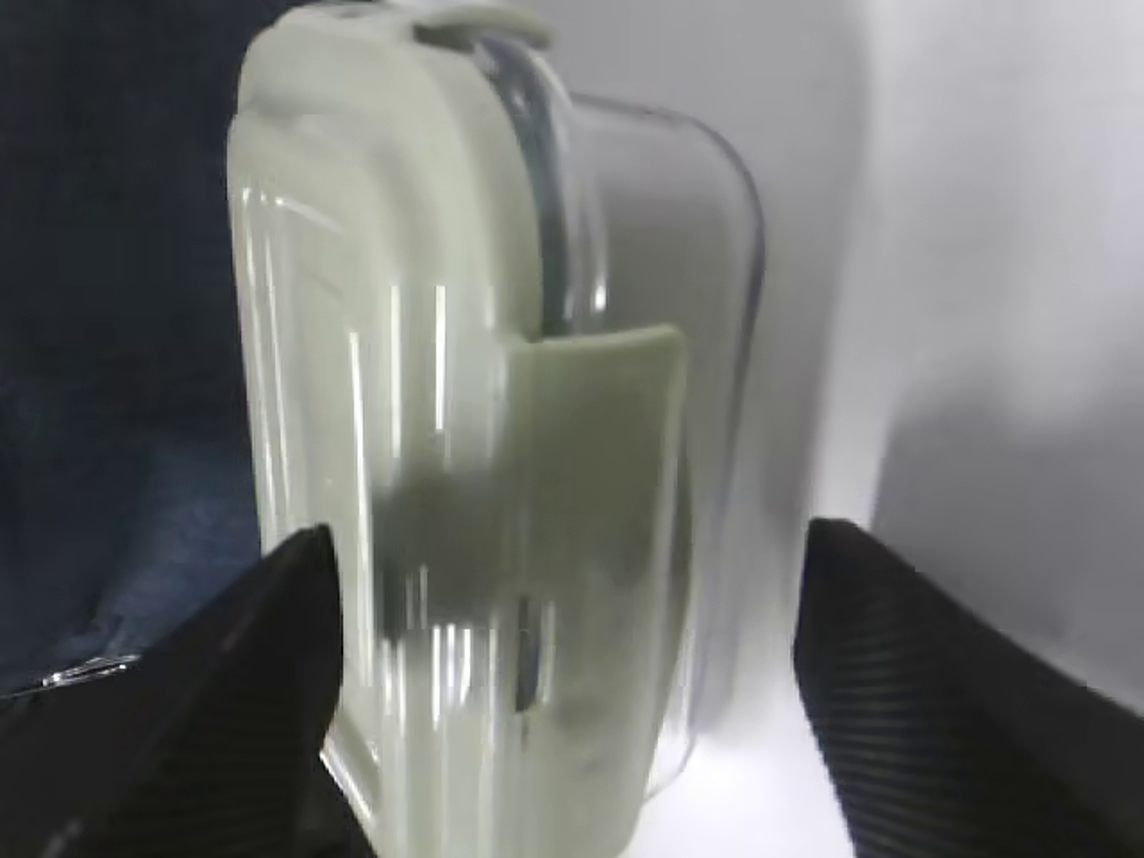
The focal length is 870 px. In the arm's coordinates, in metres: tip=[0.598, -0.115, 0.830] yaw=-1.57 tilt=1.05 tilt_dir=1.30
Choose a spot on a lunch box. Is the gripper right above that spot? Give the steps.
Lunch box: at (485, 449)
Spot straight below the gripper: (567, 580)
Gap right in the picture ≈ 0.009 m (as if seen from straight overhead; perspective puts the point's pixel left of the landing spot)
Gap up in the picture ≈ 0.023 m
Picture right, in the arm's axes = (cos(yaw), sin(yaw)) = (cos(-1.57), sin(-1.57)) = (0.001, -1.000)
Picture up, in the arm's axes = (-sin(yaw), cos(yaw)) = (1.000, 0.001)
Move = gap right × picture right + gap up × picture up = 0.009 × (0.001, -1.000) + 0.023 × (1.000, 0.001) = (0.023, -0.009) m
New position = tip + move = (0.598, -0.115) + (0.023, -0.009) = (0.621, -0.124) m
Length of the move = √(0.023² + (-0.009)²) = 0.025 m
Lined up (within 0.02 m)? 0.025 ≥ 0.02, so no
